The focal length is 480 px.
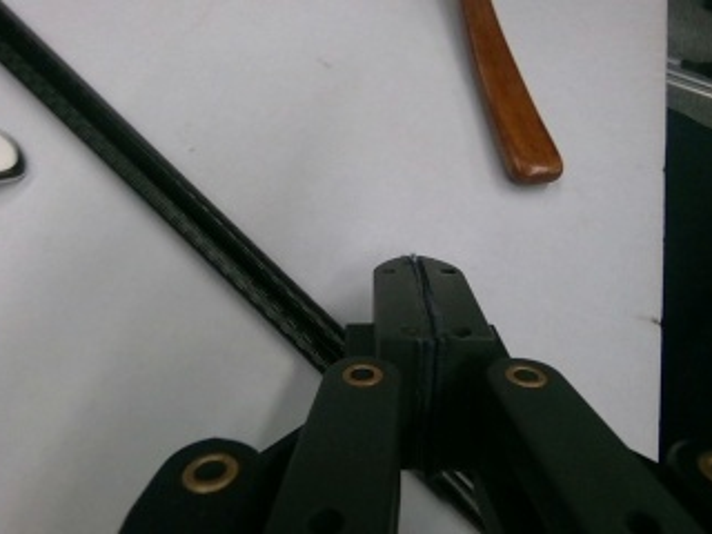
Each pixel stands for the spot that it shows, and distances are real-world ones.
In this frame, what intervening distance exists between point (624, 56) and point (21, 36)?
0.188m

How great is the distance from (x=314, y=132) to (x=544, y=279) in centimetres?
7.4

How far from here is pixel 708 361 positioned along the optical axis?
0.202 metres

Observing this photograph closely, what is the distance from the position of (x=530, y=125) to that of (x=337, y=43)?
2.56 inches

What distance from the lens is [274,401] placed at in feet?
0.348

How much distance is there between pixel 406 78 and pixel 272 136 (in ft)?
0.152

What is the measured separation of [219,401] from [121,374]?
0.072 feet

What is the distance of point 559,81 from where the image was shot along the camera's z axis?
15.4 cm

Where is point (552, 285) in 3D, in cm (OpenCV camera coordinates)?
(5.1, 0.5, 12.3)

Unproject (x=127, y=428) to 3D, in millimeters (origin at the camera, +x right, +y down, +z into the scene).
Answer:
(-47, 33, 101)

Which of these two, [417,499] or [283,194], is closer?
[417,499]

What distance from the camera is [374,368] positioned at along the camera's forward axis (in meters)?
0.073

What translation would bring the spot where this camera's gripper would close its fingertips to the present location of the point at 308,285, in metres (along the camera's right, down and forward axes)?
(-0.025, -0.003, 0.004)

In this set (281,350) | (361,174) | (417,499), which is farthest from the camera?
(361,174)

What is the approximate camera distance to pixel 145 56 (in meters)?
0.142

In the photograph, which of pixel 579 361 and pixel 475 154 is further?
pixel 475 154

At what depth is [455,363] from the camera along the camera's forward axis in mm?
76

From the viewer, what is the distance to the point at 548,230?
130 mm

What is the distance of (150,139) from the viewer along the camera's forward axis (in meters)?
0.130

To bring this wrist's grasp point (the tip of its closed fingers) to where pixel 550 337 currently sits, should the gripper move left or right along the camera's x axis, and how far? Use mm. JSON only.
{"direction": "right", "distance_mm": 35}

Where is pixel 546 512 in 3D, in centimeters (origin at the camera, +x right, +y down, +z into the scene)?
(2.1, 2.7, 5.2)

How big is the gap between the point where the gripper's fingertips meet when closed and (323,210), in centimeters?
3.4

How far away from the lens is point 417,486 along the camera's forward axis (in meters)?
0.085

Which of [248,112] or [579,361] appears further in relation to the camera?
[248,112]

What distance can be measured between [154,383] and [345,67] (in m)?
0.104

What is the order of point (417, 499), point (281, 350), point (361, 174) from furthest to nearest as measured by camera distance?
point (361, 174) → point (281, 350) → point (417, 499)

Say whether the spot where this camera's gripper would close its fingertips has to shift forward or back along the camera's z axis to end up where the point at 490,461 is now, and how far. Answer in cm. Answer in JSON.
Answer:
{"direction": "back", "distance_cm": 4.3}
